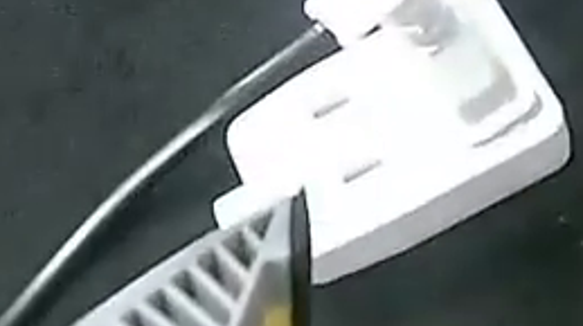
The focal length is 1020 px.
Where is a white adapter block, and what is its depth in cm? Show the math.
Location: (401, 138)
Endpoints: (333, 57), (430, 238)
Span in the image = √((430 − 333)² + (238 − 57)²) = 205 px
True span ≈ 3.1 cm
Distance from the camera = focal length × true span / span in the image = 1020 × 3.1 / 205 = 15.4 cm
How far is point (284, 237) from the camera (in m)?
0.12
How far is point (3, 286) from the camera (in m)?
0.18
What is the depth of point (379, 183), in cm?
14.8
